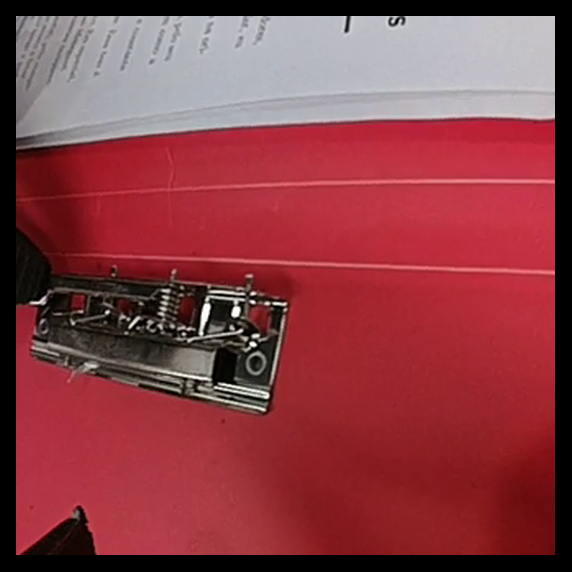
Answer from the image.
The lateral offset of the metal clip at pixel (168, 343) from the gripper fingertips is 4 centimeters to the left.
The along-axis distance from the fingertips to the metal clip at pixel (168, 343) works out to 6 centimeters.
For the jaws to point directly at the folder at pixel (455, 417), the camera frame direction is up.
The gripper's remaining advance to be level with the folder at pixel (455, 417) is 3 centimeters.
